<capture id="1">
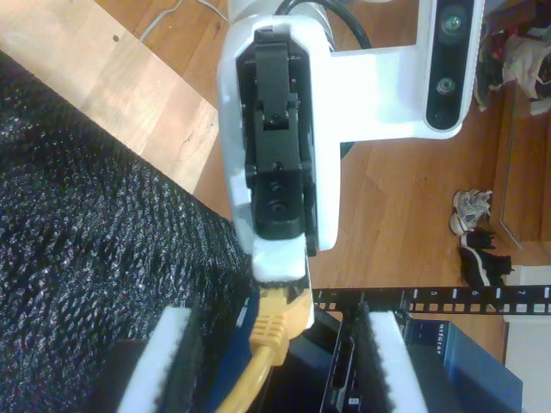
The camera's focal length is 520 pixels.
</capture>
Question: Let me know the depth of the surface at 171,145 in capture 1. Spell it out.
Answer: sixty-five centimetres

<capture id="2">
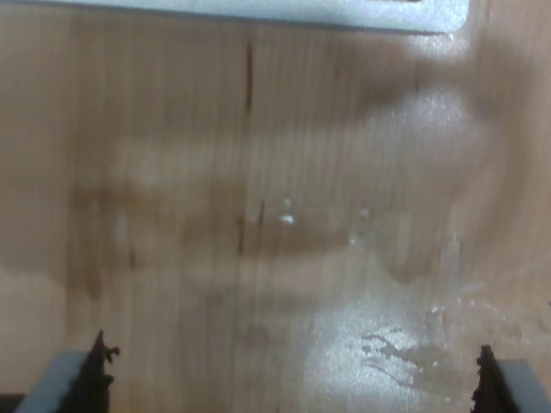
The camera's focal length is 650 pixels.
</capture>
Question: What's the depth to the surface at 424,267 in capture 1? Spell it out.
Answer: two hundred twenty-three centimetres

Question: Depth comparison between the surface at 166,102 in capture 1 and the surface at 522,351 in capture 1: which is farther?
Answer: the surface at 522,351 in capture 1

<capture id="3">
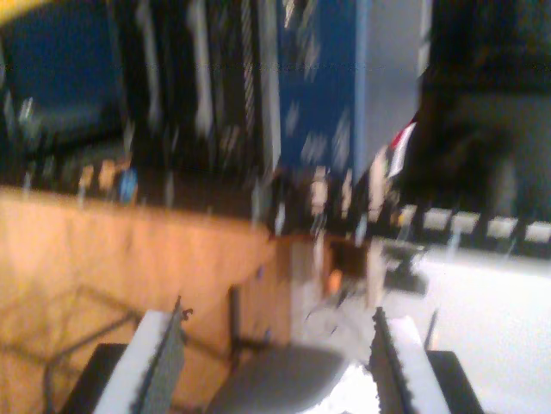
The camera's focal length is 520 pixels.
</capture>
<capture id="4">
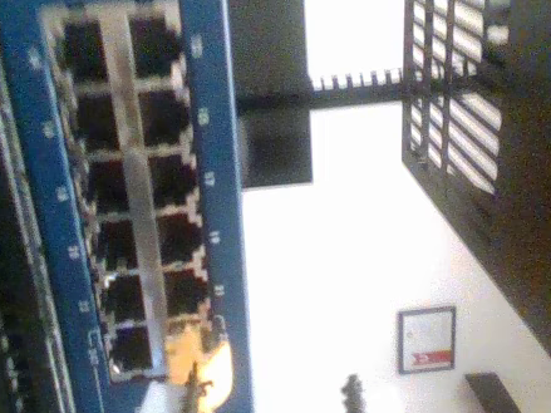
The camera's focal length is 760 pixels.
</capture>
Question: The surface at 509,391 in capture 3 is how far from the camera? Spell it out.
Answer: two hundred ninety-eight centimetres

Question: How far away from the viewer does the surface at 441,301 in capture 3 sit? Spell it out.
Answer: two hundred eighty-seven centimetres

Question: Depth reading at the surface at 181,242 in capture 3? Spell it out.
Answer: one hundred fifty-two centimetres

